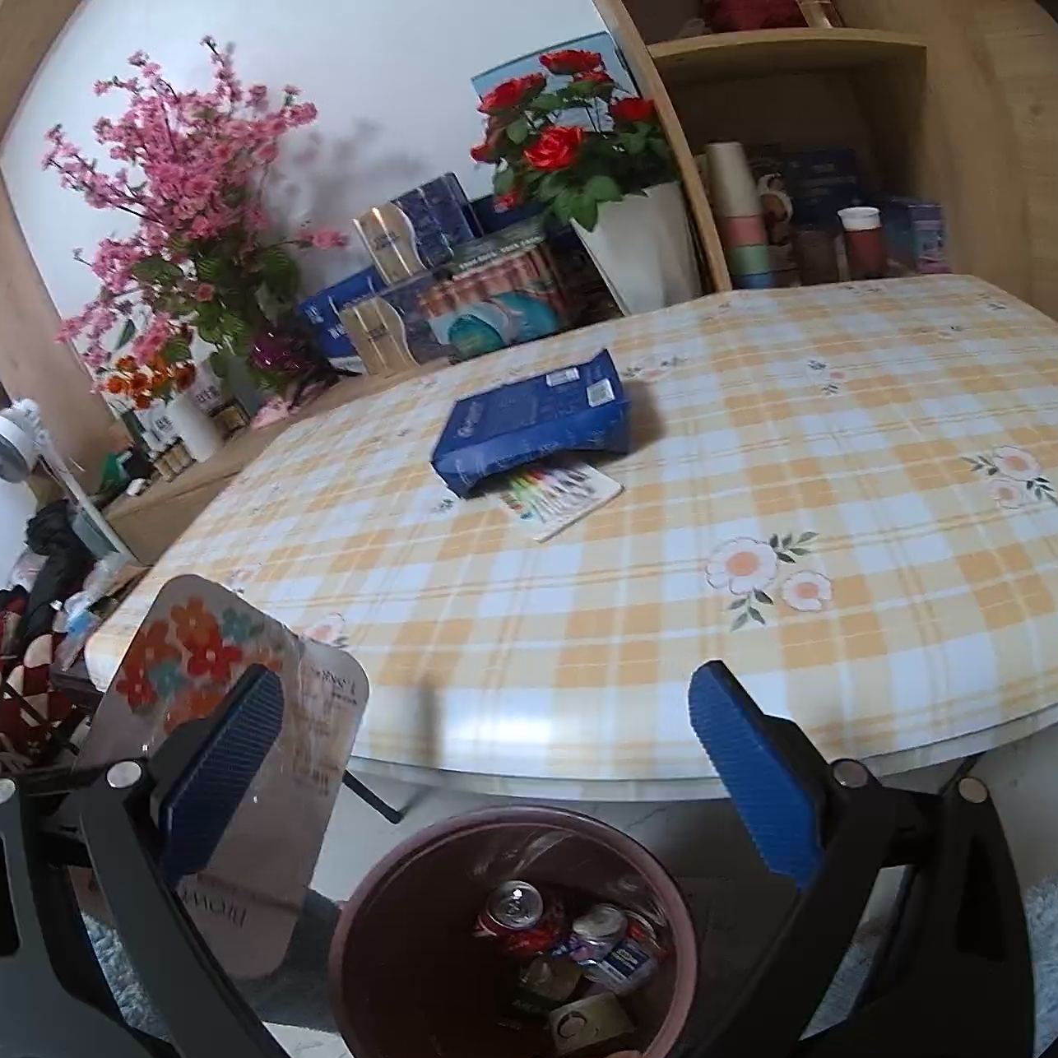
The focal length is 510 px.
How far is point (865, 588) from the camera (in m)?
0.188
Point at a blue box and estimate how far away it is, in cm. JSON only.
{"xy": [537, 420], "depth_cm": 36.1}
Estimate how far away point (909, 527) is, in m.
0.197
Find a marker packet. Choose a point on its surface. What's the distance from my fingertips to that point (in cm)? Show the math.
Where the fingertips would meet: at (493, 667), depth ~ 12.9 cm
Marker packet: at (561, 494), depth ~ 34.6 cm
Ahead = object depth - fingertip depth = 34.6 - 12.9 = 21.7 cm
Right of the fingertips ~ 4.9 cm
Down from the fingertips ~ -6.0 cm
Distance = sqrt(ahead**2 + right**2 + down**2) = sqrt(21.7**2 + 4.9**2 + (-6.0)**2) = 23.0 cm
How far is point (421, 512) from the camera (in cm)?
40.8
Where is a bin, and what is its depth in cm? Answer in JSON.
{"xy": [405, 856], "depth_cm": 32.5}
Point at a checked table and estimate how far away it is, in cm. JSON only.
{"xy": [815, 511], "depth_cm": 23.8}
